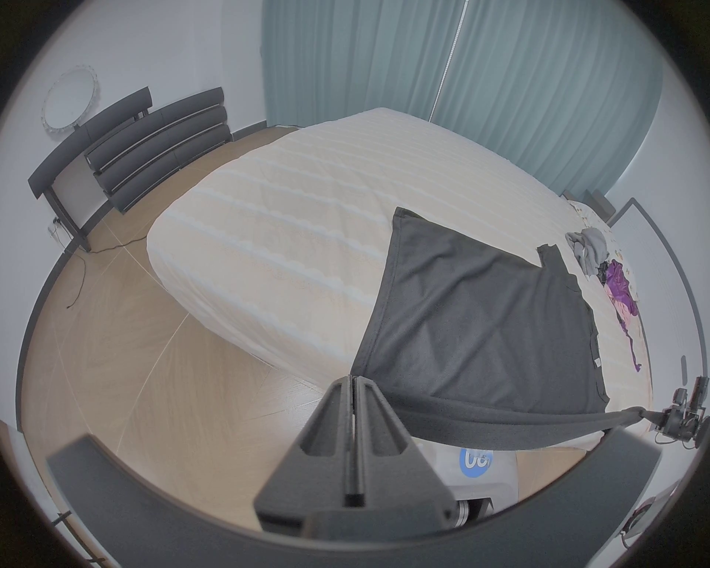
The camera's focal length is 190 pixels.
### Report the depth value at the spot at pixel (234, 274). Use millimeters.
Maybe 234 mm.

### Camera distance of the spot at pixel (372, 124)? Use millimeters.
It's 677 mm away.

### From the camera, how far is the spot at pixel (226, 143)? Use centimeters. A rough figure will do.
Depth: 140 cm.

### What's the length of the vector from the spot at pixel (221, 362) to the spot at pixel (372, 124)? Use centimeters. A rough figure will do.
109 cm or so.

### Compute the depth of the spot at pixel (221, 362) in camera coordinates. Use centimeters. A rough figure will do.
I'd estimate 52 cm.

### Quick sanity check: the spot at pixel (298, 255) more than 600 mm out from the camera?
No

